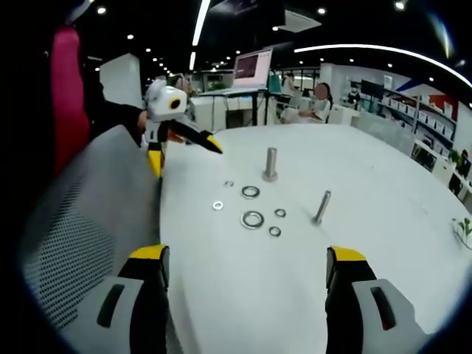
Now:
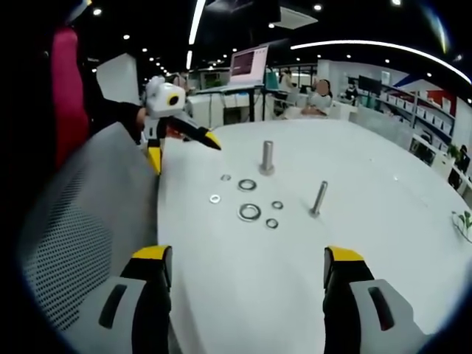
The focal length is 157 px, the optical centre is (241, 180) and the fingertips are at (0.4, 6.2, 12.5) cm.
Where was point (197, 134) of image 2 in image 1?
[199, 138]
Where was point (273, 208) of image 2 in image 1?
[276, 216]
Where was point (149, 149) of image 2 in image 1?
[149, 152]
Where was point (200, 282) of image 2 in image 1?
[201, 288]
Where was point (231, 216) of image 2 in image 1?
[234, 223]
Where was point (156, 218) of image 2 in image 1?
[159, 222]
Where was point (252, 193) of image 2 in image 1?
[255, 200]
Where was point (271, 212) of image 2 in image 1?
[274, 219]
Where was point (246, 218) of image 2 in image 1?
[249, 225]
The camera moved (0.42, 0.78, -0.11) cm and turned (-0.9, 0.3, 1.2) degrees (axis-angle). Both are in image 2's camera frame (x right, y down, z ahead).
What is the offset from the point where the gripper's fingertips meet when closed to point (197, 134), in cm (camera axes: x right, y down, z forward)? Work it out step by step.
Match in image 1: (199, 138)
Lens distortion: small
Without the rotation = (199, 138) rotated by (0.9, -0.3, -1.2) degrees = (197, 136)
Disparity in y = 136 - 134 = 2 px, too small to triangulate
Depth by eye ~ 31.0 cm
Right of the camera ~ -9.3 cm
Down from the camera ~ -9.6 cm
Offset = (right, down, depth) - fingertips = (-9.3, -9.6, 31.0) - (0.4, 6.2, 12.5) = (-9.7, -15.8, 18.5) cm
Is that point where the fingertips would close? no
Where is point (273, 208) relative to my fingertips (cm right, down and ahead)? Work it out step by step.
Match in image 1: (276, 216)
Lens distortion: small
Without the rotation = (276, 216) rotated by (0.9, -0.3, -1.2) degrees = (276, 213)
Disparity in y = 213 - 208 = 5 px, too small to triangulate
Depth by eye ~ 24.9 cm
Right of the camera ~ 5.3 cm
Down from the camera ~ 4.6 cm
Offset = (right, down, depth) - fingertips = (5.3, 4.6, 24.9) - (0.4, 6.2, 12.5) = (4.9, -1.6, 12.4) cm
Is that point where the fingertips would close? no
